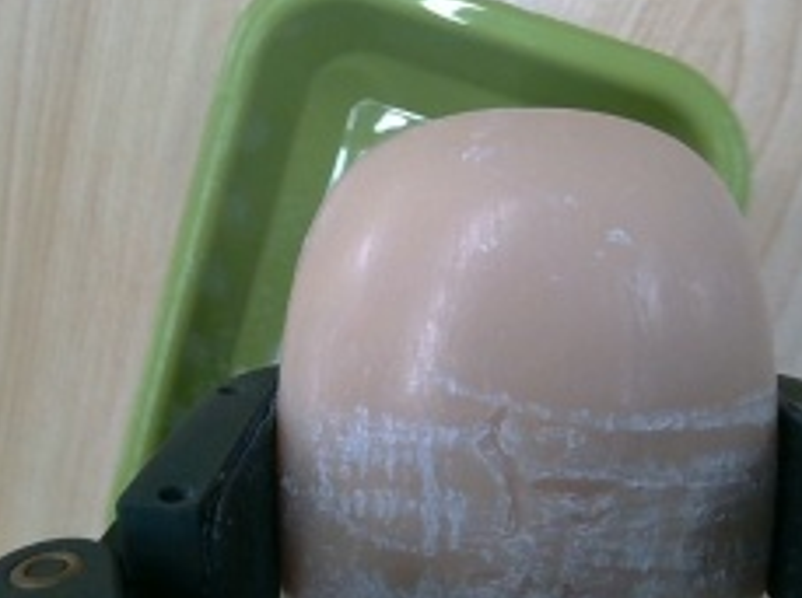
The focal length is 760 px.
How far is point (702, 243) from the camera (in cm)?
7.0
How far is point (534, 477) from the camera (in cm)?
6.7
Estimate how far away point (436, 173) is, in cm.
6.8
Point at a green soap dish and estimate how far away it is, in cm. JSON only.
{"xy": [351, 64], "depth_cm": 13.4}
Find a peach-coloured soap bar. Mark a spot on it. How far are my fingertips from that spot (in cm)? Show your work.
Where the fingertips would meet: pixel (505, 426), depth ~ 11.2 cm
Peach-coloured soap bar: pixel (527, 389), depth ~ 6.5 cm
Forward = object depth - fingertip depth = 6.5 - 11.2 = -4.7 cm
Right of the fingertips ~ -0.2 cm
Down from the fingertips ~ -0.4 cm
Total distance = sqrt(forward**2 + right**2 + down**2) = sqrt((-4.7)**2 + (-0.2)**2 + (-0.4)**2) = 4.7 cm
